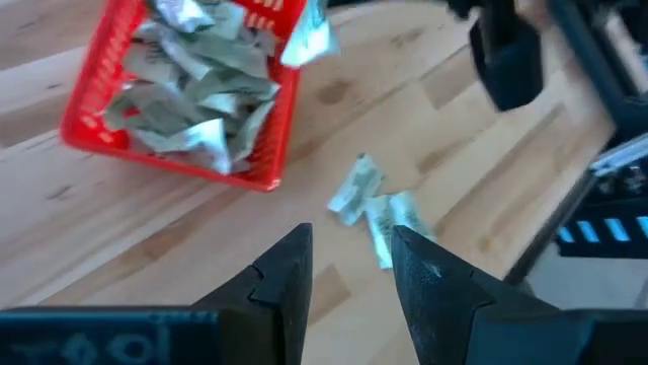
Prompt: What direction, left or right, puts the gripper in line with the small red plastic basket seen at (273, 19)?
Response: left

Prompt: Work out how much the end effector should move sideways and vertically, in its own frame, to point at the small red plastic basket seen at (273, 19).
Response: left: 2.0 inches; up: 3.5 inches

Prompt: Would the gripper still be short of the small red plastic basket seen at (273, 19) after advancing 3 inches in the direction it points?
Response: yes

